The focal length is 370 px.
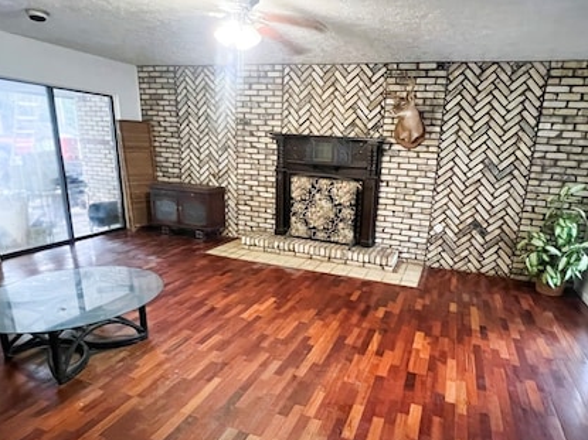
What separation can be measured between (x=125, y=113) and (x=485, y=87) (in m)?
4.80

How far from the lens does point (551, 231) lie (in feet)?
12.0

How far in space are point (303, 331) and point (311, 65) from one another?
3.37 metres

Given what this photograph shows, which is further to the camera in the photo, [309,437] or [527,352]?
[527,352]

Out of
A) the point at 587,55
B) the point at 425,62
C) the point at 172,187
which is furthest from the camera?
the point at 172,187

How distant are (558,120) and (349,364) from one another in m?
3.42

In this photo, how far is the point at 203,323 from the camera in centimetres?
297

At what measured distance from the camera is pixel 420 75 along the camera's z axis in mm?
4153

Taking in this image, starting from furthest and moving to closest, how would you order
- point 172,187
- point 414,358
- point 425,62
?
1. point 172,187
2. point 425,62
3. point 414,358

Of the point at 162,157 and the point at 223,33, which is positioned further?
the point at 162,157

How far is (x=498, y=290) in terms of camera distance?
3646 mm

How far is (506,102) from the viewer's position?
382 centimetres

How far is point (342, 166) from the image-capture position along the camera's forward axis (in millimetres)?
4613

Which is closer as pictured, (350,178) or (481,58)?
(481,58)

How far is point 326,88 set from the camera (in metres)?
4.67

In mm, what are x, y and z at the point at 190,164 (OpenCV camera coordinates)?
(-1500, -801, 5811)

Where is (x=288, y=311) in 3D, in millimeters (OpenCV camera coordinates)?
(-30, 811, 3160)

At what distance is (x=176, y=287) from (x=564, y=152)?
427cm

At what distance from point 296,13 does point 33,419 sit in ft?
9.87

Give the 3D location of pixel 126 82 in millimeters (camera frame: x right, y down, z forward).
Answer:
(-2293, -1903, 5653)

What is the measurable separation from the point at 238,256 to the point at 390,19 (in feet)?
10.0

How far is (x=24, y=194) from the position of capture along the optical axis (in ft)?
15.7

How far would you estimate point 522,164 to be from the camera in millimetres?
3836
